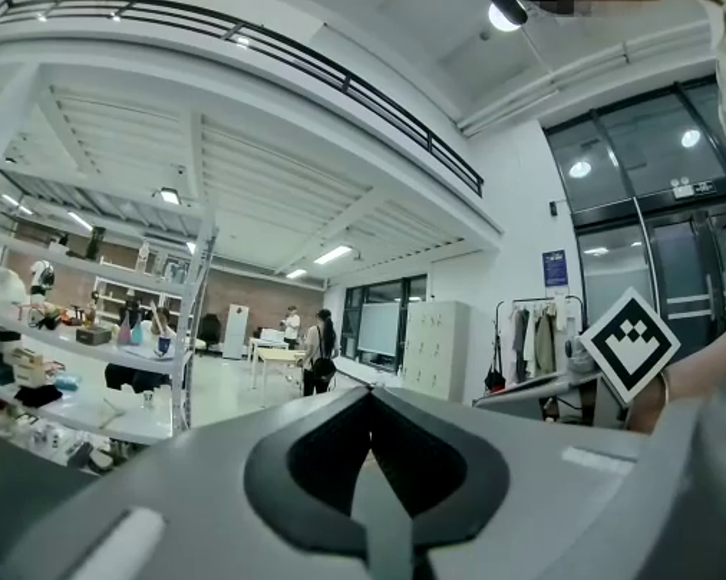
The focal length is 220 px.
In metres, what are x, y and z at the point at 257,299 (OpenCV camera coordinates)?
(-3.039, 0.280, 5.952)

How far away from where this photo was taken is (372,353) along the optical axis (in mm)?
5390

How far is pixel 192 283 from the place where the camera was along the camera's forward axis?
99.8 centimetres

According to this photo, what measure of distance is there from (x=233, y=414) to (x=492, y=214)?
452.6 cm

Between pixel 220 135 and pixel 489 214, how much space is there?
3300 mm

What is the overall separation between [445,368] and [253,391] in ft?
10.736

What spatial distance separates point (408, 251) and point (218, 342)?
5.616 meters

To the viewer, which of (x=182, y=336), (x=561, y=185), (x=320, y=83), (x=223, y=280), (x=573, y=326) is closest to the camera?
(x=182, y=336)

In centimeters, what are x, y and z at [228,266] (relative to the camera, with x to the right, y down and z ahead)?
(-372.8, -63.4, 551.5)

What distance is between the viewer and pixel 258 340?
4.791 metres

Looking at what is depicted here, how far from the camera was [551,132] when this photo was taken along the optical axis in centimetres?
252.7

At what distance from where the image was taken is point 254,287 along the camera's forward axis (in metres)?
5.916

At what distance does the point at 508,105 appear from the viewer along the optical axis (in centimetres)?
259.0

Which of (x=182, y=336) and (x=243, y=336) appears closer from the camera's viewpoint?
(x=182, y=336)

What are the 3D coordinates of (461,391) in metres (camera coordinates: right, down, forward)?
(1.465, 1.544, 2.933)

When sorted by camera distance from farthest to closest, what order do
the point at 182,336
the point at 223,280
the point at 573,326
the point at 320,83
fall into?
the point at 223,280 > the point at 573,326 > the point at 320,83 > the point at 182,336

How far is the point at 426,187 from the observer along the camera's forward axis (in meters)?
2.001

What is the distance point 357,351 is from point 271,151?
5.024 metres

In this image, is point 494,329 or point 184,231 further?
point 494,329

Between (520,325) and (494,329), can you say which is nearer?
(520,325)

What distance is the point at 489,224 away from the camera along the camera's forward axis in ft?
9.185

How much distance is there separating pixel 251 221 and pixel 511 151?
15.353 ft

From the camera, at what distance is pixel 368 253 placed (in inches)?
180.64
